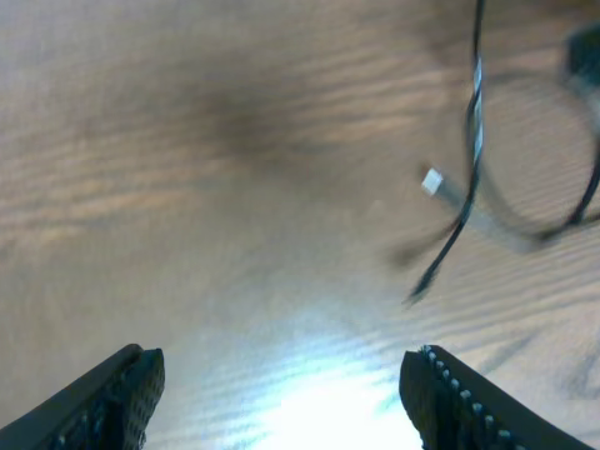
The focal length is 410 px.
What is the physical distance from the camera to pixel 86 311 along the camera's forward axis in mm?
291

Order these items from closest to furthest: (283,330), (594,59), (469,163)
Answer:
(594,59) < (283,330) < (469,163)

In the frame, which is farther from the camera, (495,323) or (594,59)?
(495,323)

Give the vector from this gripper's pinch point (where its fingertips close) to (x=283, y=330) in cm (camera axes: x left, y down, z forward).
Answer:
(0.8, 4.3, 20.0)

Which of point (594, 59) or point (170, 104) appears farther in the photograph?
point (170, 104)

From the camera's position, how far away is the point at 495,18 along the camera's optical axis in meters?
0.332

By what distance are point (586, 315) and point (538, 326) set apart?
38 mm

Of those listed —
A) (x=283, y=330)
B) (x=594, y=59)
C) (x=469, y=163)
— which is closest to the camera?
(x=594, y=59)

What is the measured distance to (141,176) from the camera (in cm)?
30.5

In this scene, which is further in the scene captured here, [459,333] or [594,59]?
[459,333]

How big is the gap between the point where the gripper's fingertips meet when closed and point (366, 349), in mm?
214

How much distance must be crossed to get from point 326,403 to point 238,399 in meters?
0.063

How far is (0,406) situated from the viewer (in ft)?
0.919

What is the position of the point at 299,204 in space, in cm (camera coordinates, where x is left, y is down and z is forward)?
(0.1, -1.6, 30.7)

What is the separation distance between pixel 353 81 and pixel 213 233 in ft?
0.527

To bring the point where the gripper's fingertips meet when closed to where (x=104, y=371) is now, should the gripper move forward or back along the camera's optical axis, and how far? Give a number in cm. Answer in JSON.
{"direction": "back", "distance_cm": 1.9}

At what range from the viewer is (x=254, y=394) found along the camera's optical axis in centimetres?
28.8

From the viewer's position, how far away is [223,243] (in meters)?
0.301

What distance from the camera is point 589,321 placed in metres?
0.303

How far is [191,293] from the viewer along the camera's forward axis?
0.296 m

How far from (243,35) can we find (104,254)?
202 millimetres

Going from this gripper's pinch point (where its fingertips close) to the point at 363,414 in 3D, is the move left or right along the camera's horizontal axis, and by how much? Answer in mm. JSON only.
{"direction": "right", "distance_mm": 49}

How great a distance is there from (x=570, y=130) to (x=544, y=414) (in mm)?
214

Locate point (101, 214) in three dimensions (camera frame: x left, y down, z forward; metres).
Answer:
(0.150, -0.008, 0.300)

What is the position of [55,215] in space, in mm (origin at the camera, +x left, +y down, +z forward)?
(185, -7, 299)

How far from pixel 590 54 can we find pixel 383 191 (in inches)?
6.93

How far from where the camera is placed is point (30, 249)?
0.968 feet
